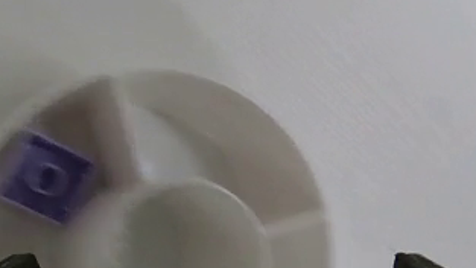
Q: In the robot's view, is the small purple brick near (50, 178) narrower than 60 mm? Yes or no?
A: yes
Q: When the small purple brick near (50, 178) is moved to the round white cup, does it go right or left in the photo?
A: right
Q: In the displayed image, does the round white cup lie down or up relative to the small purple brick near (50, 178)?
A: down
